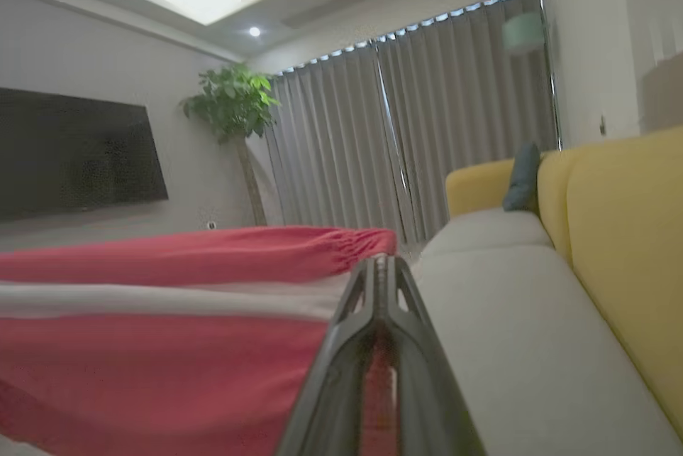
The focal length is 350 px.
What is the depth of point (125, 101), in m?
2.513
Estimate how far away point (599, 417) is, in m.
0.415
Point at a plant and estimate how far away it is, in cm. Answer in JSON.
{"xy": [233, 103], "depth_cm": 310.7}
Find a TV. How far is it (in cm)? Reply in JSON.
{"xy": [41, 154], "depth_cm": 194.1}
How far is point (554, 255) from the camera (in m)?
1.134
